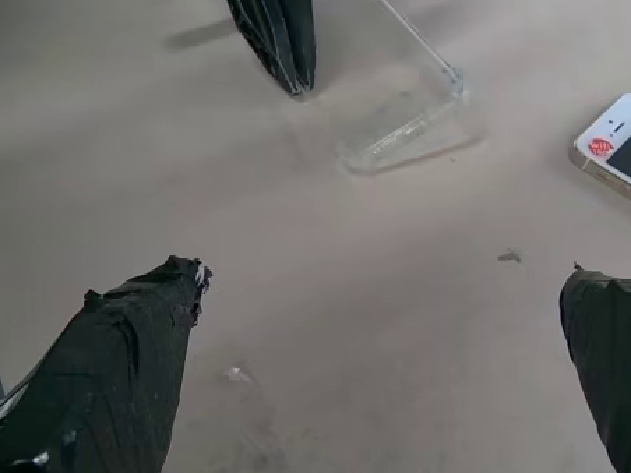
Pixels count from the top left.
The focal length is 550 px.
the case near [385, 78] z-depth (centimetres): 26.1
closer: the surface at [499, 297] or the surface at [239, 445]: surface at [239, 445]
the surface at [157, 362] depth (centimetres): 8.3
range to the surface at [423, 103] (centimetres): 25.3
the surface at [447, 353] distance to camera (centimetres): 18.6
